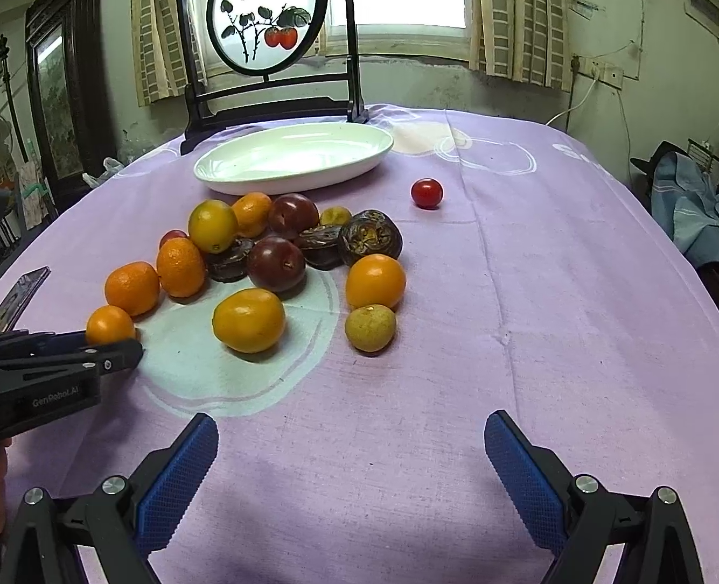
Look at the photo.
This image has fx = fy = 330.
the point at (292, 463) camera depth = 13.5 cm
the point at (567, 321) distance to camera = 19.0 cm
sensor-to-point at (377, 144) distance = 41.5 cm
the point at (384, 118) distance from viewpoint = 59.3 cm
more distant of the point at (371, 75) / the point at (316, 172) = The point at (371, 75)
real distance the point at (316, 172) to the point at (567, 321) = 24.7 cm
line length the point at (627, 332) to the point at (384, 118) = 57.3 cm
